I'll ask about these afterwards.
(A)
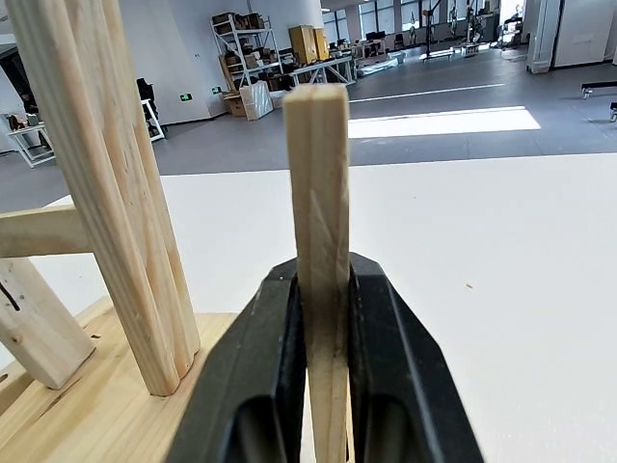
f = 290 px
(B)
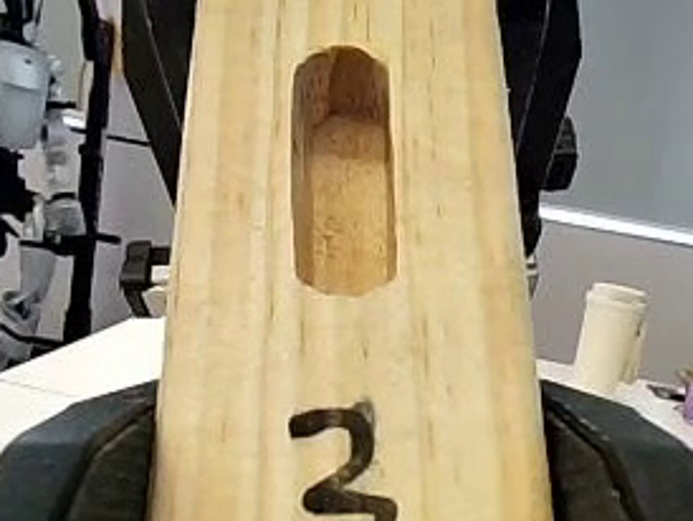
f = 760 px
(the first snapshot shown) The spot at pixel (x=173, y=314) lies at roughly 16.9 centimetres from the camera.
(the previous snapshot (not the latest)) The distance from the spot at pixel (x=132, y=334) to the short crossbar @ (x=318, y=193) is 14.8 centimetres.
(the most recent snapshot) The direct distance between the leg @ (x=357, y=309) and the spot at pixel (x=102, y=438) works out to 2.9 centimetres.
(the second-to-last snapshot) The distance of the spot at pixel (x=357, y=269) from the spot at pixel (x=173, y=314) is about 13.5 centimetres.
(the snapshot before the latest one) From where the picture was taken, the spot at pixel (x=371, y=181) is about 44.7 centimetres away.
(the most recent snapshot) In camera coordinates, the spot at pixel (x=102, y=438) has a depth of 7.1 centimetres.
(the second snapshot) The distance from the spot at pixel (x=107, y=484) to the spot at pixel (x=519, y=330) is 4.4 centimetres.
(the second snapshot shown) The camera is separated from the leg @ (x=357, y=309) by 8.3 centimetres.
